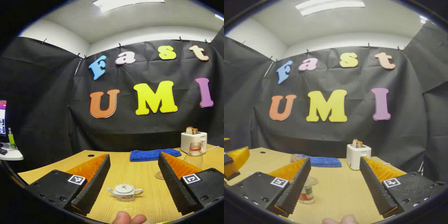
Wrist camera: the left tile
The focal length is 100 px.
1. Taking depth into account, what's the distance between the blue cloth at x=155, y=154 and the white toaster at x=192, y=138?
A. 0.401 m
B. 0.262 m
B. 0.262 m
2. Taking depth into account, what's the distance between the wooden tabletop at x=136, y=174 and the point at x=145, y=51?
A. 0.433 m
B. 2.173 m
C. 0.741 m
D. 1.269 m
D. 1.269 m
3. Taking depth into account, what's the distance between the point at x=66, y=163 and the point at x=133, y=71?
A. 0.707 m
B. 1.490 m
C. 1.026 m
C. 1.026 m
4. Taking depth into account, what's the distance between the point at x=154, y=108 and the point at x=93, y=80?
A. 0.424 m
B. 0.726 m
B. 0.726 m
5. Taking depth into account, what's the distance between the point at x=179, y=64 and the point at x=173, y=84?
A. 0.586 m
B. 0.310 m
B. 0.310 m
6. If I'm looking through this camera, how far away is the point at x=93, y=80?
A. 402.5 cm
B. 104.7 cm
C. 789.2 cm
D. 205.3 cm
B. 104.7 cm
